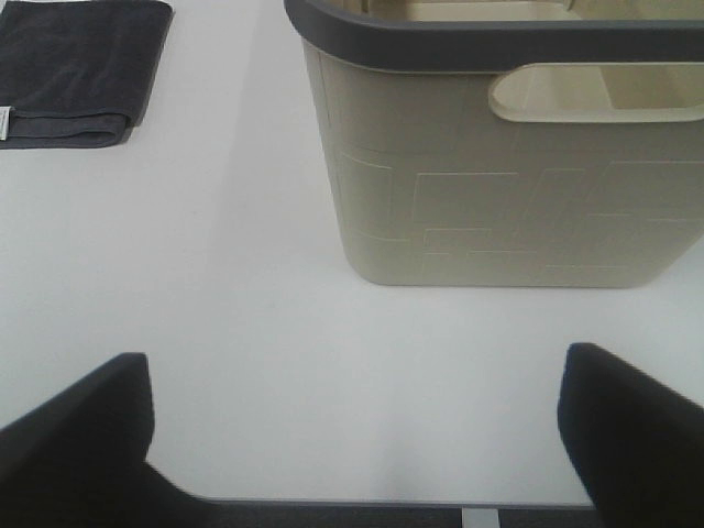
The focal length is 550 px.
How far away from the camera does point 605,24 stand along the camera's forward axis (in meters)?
0.19

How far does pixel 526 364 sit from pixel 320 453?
143 mm

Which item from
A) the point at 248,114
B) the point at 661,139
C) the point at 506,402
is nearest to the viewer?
the point at 661,139

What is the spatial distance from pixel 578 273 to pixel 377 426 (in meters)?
0.16

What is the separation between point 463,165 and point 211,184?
0.798 ft

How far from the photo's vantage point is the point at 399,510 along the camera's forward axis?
0.32m

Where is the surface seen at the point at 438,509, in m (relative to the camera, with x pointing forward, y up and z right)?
(0.315, -0.150, 0.049)

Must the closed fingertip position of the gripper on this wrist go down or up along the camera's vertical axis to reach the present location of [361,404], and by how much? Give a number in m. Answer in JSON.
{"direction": "down", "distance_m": 0.069}

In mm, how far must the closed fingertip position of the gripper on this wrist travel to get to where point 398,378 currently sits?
243

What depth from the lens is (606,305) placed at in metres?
0.38

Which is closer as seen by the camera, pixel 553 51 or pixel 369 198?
pixel 553 51

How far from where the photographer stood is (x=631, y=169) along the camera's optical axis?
263 mm

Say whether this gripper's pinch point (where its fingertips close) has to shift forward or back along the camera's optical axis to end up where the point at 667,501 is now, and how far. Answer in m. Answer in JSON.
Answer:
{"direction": "back", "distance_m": 0.035}

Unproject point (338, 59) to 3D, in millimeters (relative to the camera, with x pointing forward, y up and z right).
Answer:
(219, 73, -6)

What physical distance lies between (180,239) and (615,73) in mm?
381

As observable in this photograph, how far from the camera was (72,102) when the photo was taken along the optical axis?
475 millimetres

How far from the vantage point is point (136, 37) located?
0.52 metres

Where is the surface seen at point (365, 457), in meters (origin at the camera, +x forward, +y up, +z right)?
(0.331, -0.127, 0.008)

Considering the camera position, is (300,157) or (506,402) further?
(300,157)

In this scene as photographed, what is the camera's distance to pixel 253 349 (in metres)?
0.37

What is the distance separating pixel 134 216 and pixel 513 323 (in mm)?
292

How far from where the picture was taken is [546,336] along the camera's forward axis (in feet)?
1.21

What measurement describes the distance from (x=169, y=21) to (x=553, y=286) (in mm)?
436

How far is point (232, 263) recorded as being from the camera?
0.40 metres

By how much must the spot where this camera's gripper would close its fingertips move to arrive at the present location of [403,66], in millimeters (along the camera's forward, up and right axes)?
(88, 99, 19)

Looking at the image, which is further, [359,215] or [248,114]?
[248,114]

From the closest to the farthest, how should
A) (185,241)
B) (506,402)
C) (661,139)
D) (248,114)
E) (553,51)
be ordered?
(553,51)
(661,139)
(506,402)
(185,241)
(248,114)
